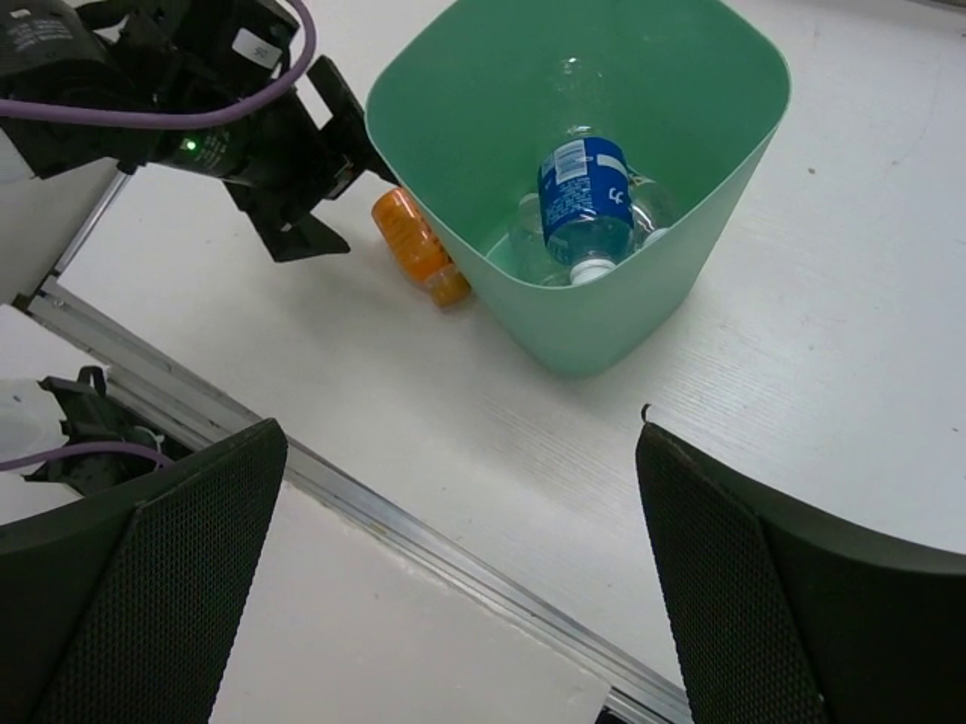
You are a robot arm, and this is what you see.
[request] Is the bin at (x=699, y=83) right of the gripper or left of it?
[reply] Right
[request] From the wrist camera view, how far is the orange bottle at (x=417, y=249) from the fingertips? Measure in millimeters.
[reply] 439 mm
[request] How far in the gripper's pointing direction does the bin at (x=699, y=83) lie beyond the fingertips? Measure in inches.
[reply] 12.2 in
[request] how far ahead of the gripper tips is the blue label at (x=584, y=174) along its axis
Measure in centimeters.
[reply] 26.5 cm
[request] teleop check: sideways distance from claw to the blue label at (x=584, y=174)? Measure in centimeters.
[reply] Right 7.1 cm
